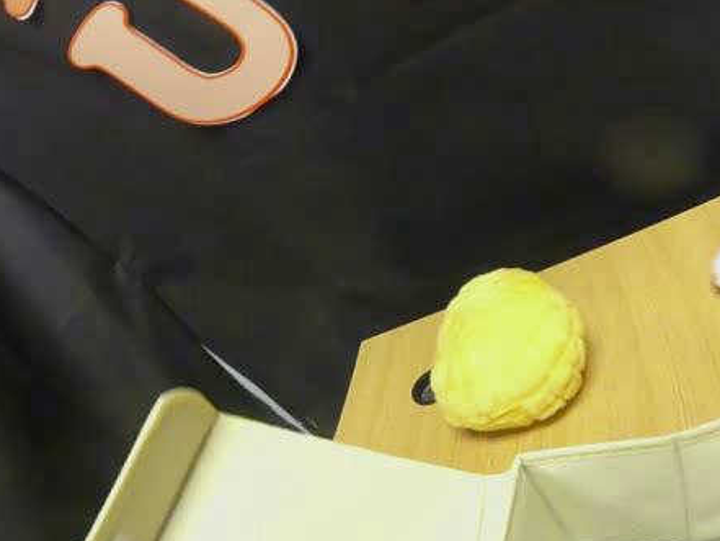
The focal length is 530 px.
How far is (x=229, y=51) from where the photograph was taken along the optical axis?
663 millimetres

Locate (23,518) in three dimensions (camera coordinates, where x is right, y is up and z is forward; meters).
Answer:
(-0.483, -0.422, 0.597)

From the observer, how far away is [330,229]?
32.82 inches

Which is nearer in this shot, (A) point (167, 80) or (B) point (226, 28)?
(B) point (226, 28)

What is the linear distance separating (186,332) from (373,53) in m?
0.69

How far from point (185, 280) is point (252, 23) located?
561mm

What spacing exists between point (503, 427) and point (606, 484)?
214 millimetres

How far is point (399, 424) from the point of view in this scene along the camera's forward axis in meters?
0.62

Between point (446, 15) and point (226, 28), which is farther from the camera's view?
point (226, 28)

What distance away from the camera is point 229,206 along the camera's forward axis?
0.84 meters

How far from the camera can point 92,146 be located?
2.629ft

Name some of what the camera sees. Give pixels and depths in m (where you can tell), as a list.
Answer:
- yellow bumpy plush ball (508,348): 0.469 m
- wooden table (671,352)

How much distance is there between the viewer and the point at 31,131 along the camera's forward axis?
31.25 inches

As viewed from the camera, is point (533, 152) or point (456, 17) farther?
point (533, 152)

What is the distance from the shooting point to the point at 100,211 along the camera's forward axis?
2.934 ft

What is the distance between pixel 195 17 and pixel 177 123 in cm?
19.8

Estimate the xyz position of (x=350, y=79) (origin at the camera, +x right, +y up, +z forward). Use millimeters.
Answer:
(7, 283, 664)

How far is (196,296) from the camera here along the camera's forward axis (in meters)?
0.99
